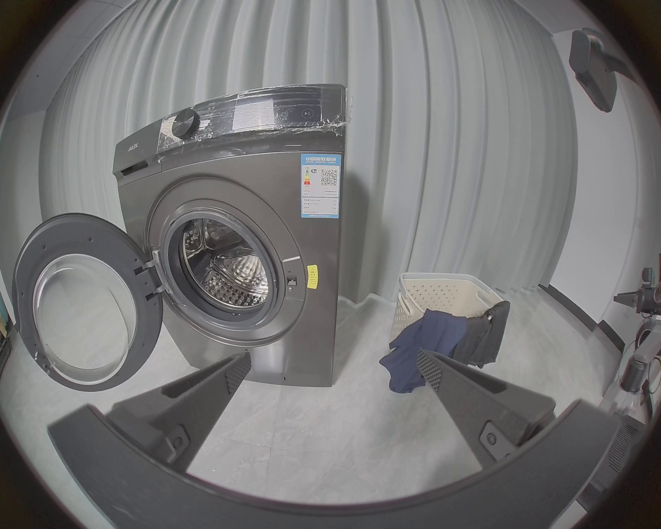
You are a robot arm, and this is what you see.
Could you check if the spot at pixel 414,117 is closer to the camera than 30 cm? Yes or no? no
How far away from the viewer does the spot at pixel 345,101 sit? 23.2 cm
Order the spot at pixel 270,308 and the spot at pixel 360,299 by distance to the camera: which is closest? the spot at pixel 270,308
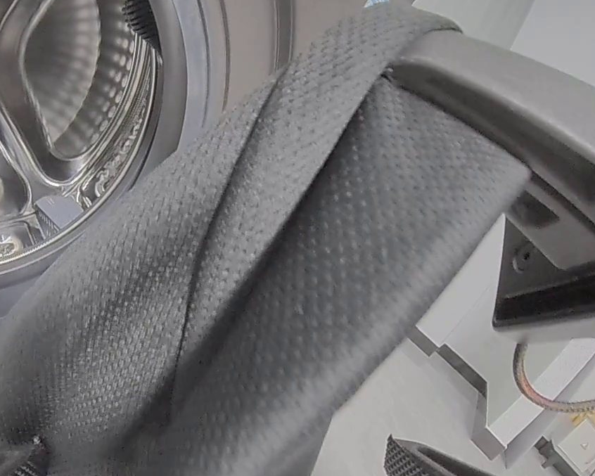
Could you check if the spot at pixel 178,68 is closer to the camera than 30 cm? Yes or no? yes
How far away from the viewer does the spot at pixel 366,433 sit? 105.2 cm
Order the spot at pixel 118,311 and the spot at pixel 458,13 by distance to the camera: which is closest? the spot at pixel 118,311
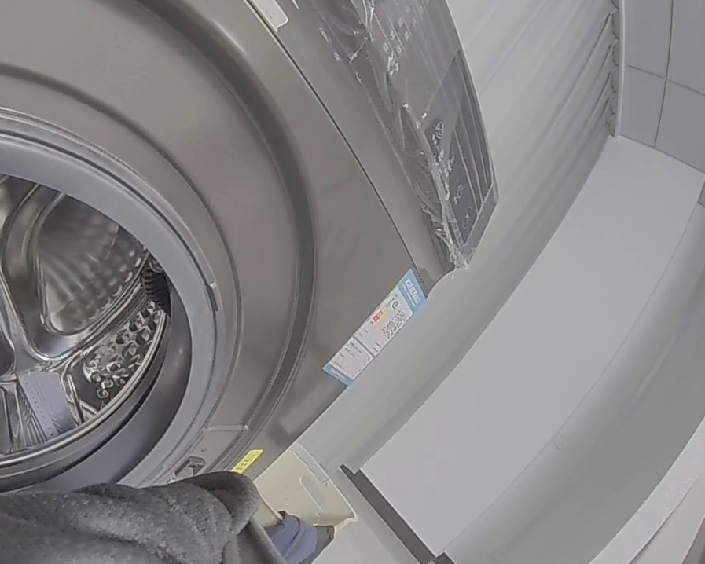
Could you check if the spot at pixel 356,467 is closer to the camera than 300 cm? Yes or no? yes
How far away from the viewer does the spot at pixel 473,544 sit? 218.7 cm
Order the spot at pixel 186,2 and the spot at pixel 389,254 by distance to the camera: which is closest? the spot at pixel 186,2
